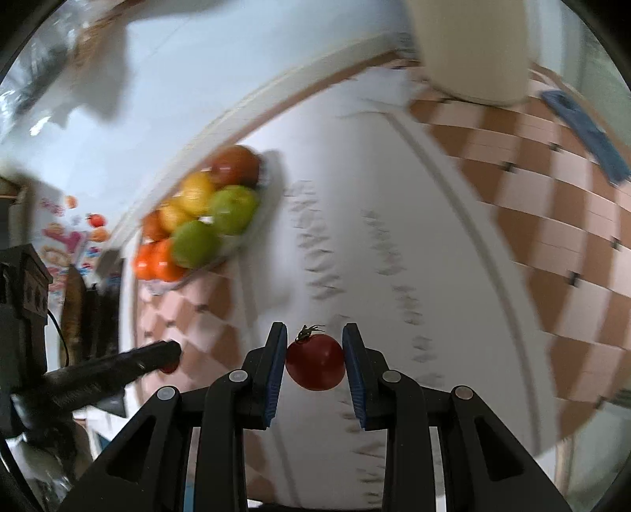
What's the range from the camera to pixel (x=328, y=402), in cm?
18.3cm
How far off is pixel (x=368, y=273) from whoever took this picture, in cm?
20.3cm
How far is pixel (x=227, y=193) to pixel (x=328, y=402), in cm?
22.1cm
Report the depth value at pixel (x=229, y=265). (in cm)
28.5cm
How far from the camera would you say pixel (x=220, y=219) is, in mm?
236mm
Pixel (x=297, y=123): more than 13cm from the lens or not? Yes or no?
yes
